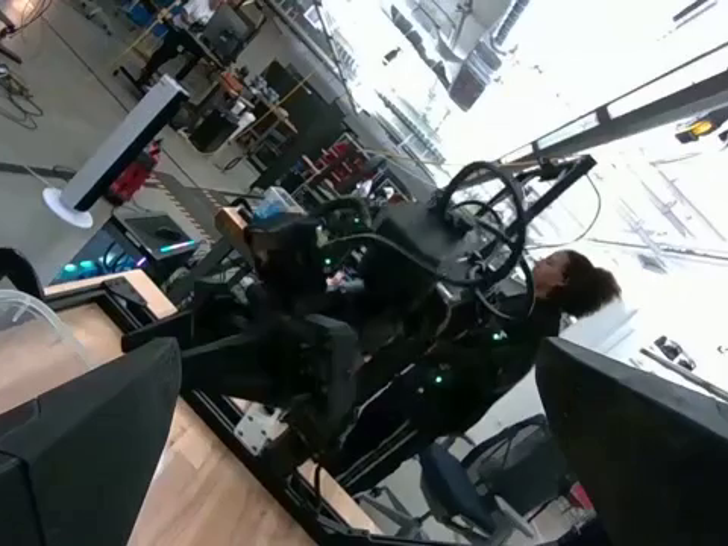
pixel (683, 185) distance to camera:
385.4 centimeters
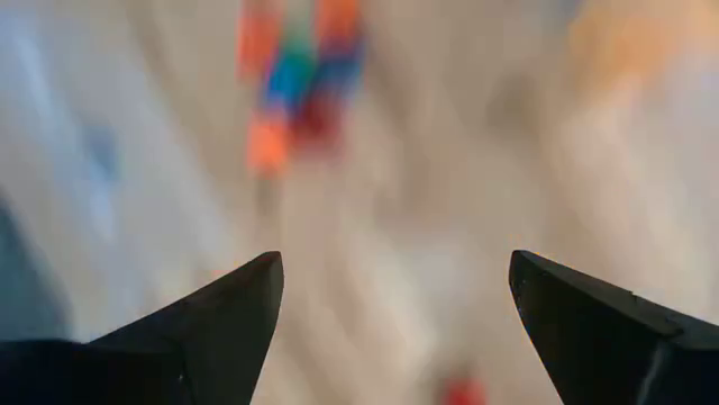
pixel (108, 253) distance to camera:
34.9 centimeters
